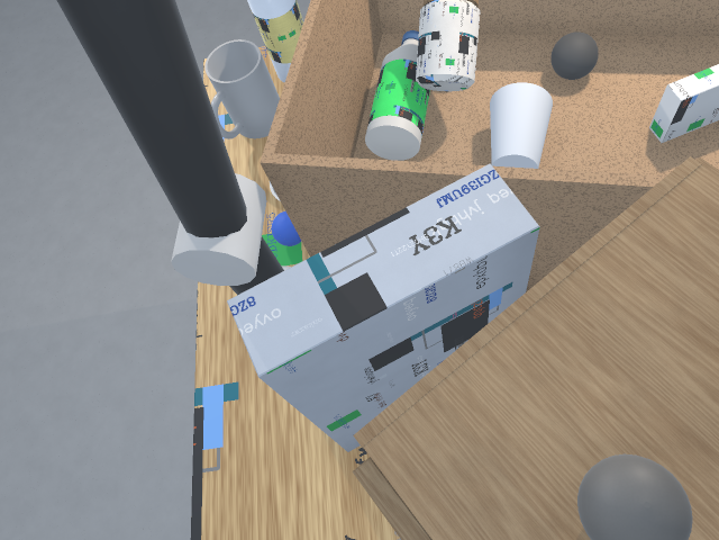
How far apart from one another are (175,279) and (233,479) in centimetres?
132.0

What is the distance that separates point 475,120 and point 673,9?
27.9cm

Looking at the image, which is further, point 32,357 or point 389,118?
point 32,357

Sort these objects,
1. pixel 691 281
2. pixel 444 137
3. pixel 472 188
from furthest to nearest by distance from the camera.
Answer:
pixel 444 137 > pixel 472 188 > pixel 691 281

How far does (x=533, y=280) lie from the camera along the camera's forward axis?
1.983 feet

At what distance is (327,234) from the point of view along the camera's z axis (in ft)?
1.964

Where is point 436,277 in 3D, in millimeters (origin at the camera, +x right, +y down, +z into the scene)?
(47, 4, 351)

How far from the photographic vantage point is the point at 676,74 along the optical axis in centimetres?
72.8

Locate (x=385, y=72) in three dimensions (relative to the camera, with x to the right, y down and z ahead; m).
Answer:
(0.034, -0.248, 0.728)

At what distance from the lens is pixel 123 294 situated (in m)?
1.842

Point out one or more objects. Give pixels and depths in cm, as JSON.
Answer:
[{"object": "box", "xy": [388, 303], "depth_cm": 34.8}, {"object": "jar", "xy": [447, 44], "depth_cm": 65.6}, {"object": "mug", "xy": [244, 93], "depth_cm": 72.7}, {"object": "ball", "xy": [633, 501], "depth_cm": 21.9}]

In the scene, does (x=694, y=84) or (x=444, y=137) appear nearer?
(x=694, y=84)

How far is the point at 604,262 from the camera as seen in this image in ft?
1.009

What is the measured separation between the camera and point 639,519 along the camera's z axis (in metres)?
0.217

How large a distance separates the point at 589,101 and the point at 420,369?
45.8cm

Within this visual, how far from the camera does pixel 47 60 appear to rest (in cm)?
240.7

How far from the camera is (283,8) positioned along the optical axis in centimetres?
72.6

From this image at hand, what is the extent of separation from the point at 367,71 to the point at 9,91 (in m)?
2.174
